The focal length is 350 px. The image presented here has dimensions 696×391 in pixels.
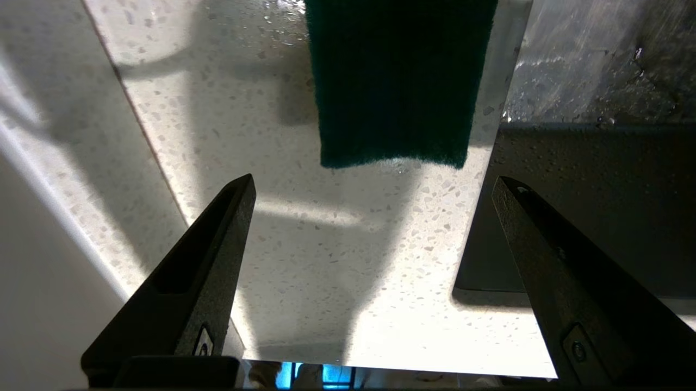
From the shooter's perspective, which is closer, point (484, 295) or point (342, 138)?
point (342, 138)

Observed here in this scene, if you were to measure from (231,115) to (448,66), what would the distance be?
0.091 metres

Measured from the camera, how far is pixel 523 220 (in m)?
0.103

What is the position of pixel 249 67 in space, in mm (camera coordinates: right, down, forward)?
(-39, -52, 137)

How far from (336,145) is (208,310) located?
0.244 feet

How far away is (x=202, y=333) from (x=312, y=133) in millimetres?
98

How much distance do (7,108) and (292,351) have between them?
0.815 ft

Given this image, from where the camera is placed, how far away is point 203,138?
159 millimetres

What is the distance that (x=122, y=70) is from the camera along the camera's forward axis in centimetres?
13.9

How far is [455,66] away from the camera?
0.113 m

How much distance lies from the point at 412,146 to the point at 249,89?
70 mm

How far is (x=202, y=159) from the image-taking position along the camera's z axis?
0.167m

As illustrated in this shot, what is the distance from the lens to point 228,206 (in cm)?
10.2

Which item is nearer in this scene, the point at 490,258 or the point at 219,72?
the point at 219,72

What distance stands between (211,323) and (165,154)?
0.110m

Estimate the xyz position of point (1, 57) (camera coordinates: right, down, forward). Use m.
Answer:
(-0.099, -0.041, 0.100)

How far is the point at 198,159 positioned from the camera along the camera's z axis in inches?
6.56

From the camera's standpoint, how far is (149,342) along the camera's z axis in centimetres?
6.4

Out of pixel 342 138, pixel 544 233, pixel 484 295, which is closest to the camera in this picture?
pixel 544 233

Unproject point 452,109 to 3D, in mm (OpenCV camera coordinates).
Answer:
(36, -32, 122)

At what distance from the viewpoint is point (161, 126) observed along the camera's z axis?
0.155m

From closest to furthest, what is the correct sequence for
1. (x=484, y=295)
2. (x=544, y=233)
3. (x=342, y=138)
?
(x=544, y=233), (x=342, y=138), (x=484, y=295)

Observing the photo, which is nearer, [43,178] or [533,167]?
[43,178]
